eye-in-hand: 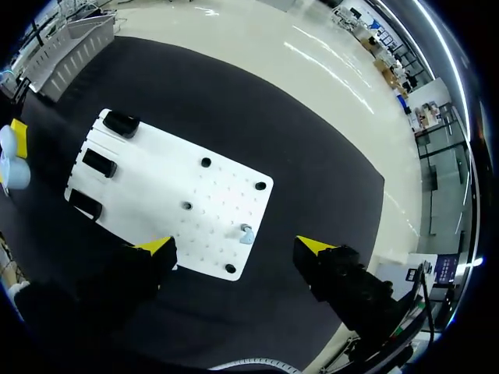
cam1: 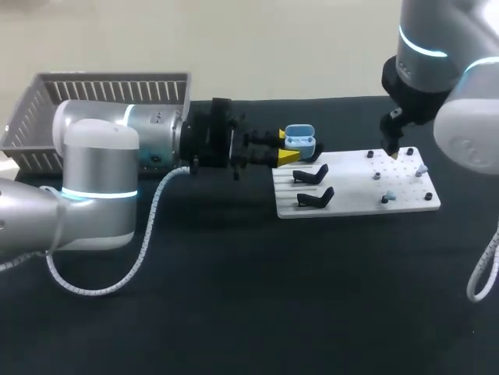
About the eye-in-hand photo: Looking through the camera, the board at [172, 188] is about 19.7 cm away.
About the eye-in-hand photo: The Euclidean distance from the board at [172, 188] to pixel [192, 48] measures 28.0 cm.
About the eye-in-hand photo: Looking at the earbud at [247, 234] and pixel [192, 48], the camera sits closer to the earbud at [247, 234].
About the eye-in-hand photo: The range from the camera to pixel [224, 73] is 24.9 cm.
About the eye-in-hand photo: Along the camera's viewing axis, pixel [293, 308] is 22.2 cm out.
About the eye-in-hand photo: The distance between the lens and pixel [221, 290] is 19.6 cm.
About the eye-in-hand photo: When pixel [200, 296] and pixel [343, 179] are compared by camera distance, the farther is pixel [343, 179].
